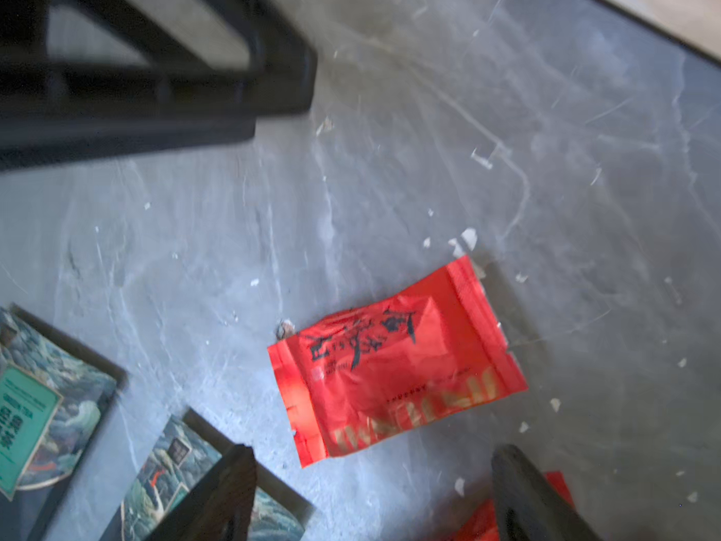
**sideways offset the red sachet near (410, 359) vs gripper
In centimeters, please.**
I'd say 1.7 centimeters right.

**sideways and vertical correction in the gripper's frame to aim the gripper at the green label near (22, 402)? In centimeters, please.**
It's 17.4 centimeters left and 4.6 centimeters down.

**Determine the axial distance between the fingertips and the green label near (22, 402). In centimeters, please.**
6.3 centimeters more.

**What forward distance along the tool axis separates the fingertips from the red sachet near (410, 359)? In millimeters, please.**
53 millimeters.

